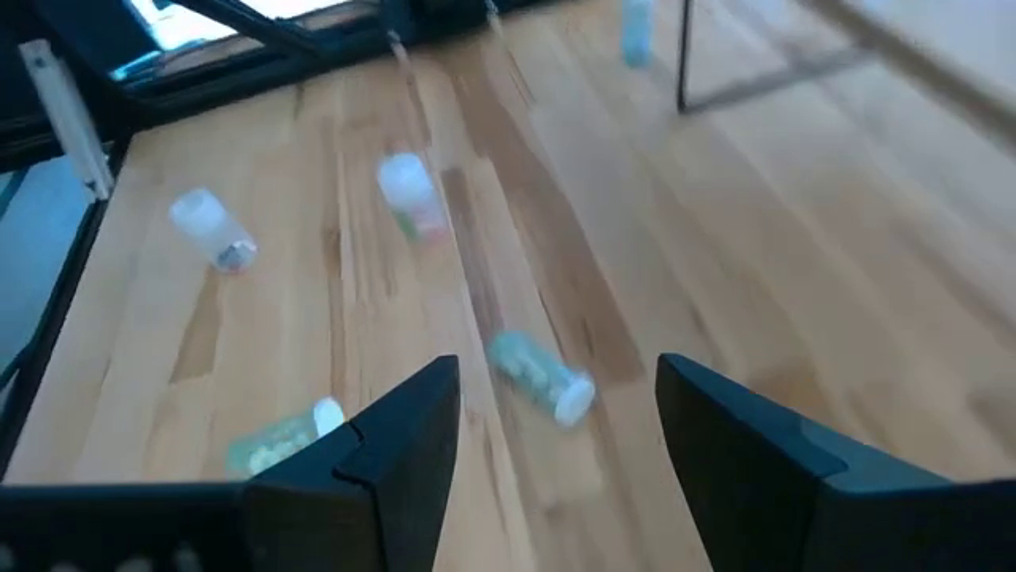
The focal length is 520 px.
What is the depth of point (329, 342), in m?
0.34
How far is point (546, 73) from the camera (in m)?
0.48
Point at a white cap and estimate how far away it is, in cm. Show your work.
Location: (580, 391)
Opposite edges: (557, 421), (591, 382)
Apparent span = √((591 − 557)² + (421 − 382)²) = 52 px
Real span ≈ 2.8 cm
Distance = focal length × real span ÷ apparent span = 520 × 2.8 ÷ 52 = 28.0 cm
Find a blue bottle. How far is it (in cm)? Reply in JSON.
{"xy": [640, 40], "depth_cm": 45.7}
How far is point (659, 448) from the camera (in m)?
0.27
